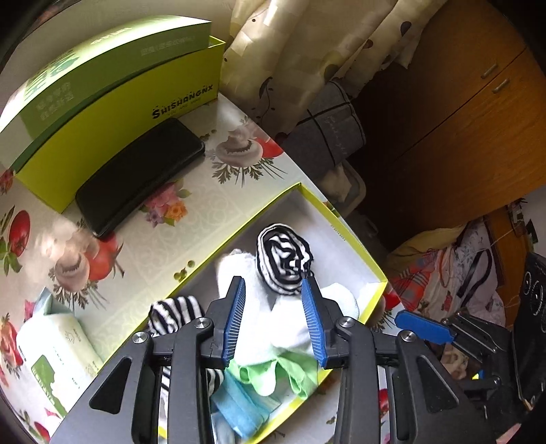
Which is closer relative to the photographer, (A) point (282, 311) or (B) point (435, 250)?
(A) point (282, 311)

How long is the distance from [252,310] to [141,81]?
24.3 cm

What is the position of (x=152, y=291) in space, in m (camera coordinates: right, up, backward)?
(-0.114, -0.060, -0.172)

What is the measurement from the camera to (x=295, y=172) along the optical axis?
0.814 ft

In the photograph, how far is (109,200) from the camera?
17.4 centimetres

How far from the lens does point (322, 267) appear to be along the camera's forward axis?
0.732ft

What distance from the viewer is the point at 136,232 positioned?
183mm

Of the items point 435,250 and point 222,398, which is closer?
point 222,398

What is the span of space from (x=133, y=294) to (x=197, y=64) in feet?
0.849

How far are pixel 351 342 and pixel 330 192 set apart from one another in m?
0.550

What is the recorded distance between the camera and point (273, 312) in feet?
0.568

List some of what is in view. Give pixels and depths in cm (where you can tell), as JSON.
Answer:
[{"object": "rolled black-and-white striped sock", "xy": [282, 262], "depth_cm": 18.1}, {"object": "grey bag", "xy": [324, 137], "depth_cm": 50.5}, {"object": "yellow box", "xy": [345, 236], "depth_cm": 21.5}, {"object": "wipes pack", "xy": [58, 352]}, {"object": "black phone", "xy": [140, 174], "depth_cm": 19.1}, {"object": "tall green carton", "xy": [113, 102], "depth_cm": 13.0}]

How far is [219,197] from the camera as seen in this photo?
21.9cm

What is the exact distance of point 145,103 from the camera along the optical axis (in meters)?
0.168

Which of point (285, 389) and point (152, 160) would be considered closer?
point (285, 389)

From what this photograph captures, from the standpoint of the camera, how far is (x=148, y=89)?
0.510 ft

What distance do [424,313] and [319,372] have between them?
72.8cm

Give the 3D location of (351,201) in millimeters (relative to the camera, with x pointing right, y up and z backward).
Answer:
(270, 95, -672)
